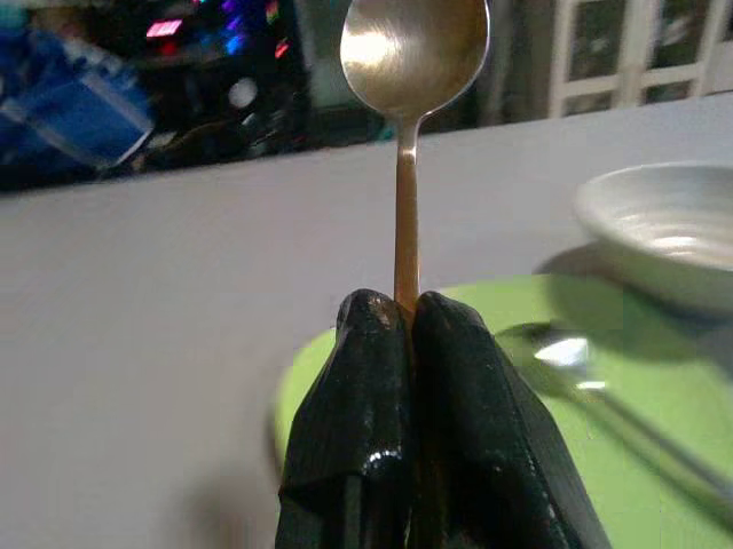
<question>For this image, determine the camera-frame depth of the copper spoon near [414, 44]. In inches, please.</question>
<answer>It's roughly 5.2 inches from the lens.</answer>
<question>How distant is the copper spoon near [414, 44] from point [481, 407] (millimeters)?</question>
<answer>Approximately 108 millimeters.</answer>
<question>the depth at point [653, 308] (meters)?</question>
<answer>The depth is 0.292 meters.</answer>
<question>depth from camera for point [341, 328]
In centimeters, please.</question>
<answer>8.3 centimeters from the camera.</answer>
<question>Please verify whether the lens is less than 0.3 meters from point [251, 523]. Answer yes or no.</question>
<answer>Yes.</answer>
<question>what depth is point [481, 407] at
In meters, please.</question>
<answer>0.062 meters from the camera.</answer>
